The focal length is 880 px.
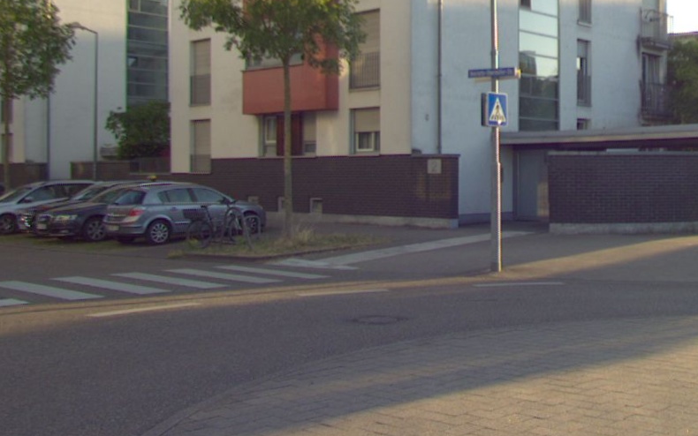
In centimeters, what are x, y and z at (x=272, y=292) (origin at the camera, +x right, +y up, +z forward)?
(-109, -109, 1383)

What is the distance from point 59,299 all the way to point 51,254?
32.6 feet

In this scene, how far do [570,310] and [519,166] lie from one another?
16285mm

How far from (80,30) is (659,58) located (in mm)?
23127

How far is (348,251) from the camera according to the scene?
19699 millimetres

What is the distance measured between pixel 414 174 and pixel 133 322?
1436 centimetres

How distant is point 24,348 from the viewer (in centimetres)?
970

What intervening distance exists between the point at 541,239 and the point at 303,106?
376 inches

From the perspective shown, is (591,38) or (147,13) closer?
(591,38)

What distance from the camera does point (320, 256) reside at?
19.2 metres

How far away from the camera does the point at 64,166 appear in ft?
146

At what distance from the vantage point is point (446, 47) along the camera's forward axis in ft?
83.0

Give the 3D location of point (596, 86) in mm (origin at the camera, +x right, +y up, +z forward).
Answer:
(8820, 4527, 30410)

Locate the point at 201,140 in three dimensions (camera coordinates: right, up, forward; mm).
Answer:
(-5115, 2701, 32751)

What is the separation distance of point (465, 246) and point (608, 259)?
12.0ft

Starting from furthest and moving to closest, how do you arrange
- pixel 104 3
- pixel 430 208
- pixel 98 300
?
pixel 104 3 > pixel 430 208 > pixel 98 300

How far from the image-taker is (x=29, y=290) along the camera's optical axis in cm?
1440

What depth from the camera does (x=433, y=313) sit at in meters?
11.2

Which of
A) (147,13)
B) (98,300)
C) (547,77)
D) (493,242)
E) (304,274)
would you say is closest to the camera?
(98,300)

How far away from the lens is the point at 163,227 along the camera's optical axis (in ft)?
74.9

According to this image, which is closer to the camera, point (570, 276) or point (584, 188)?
point (570, 276)

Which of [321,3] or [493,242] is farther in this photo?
[493,242]

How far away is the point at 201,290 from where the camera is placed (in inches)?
562
